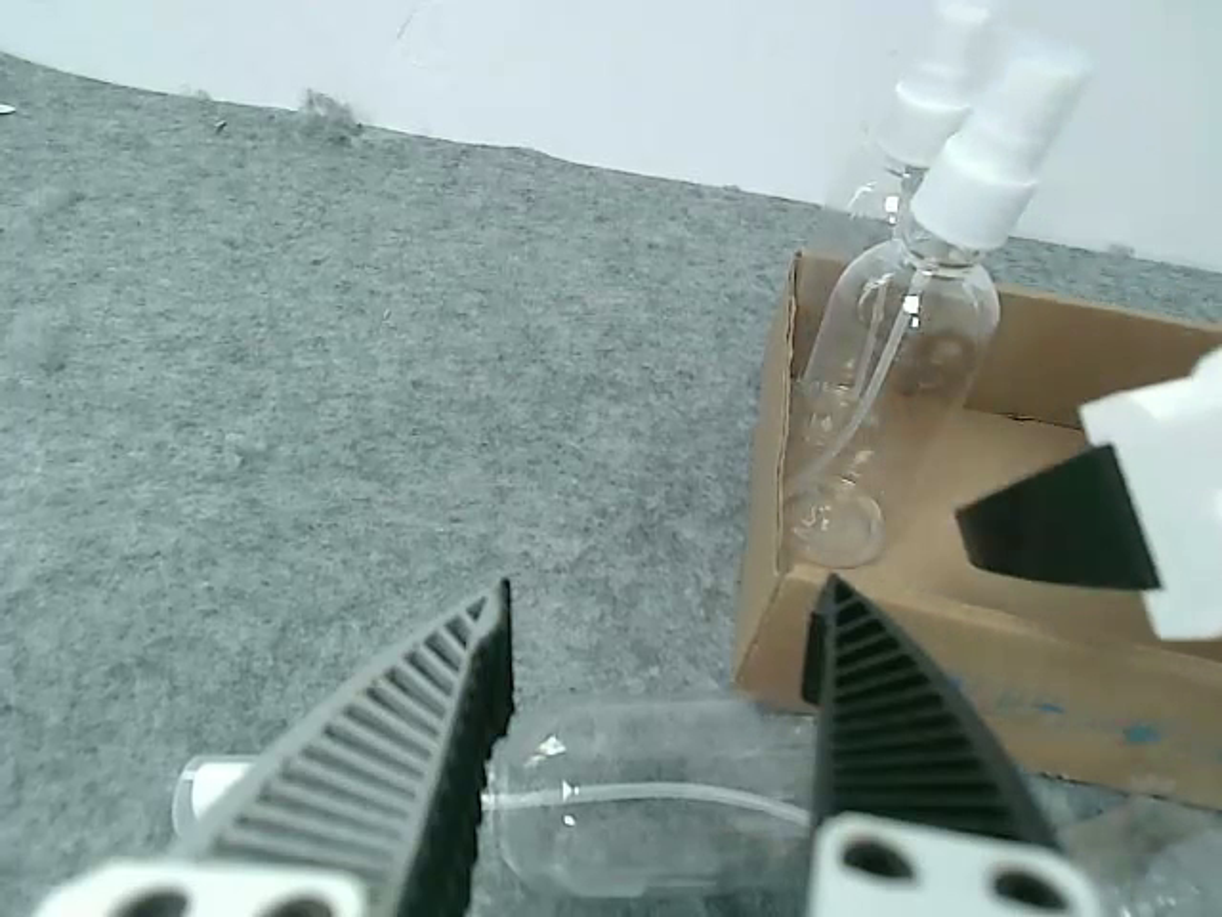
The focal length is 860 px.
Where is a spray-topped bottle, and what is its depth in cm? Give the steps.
Location: (909, 316)
Opposite edges: (848, 268), (993, 328)
Apparent size = sqrt((993 - 848)**2 + (328 - 268)**2) = 157 px
Real size ~ 3.9 cm
Depth = focal length * real size / apparent size = 860 * 3.9 / 157 = 21.4 cm
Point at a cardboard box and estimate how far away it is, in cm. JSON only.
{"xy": [1096, 702], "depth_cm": 20.1}
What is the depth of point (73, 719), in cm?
20.9
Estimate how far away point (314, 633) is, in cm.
23.2
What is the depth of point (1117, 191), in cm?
42.6
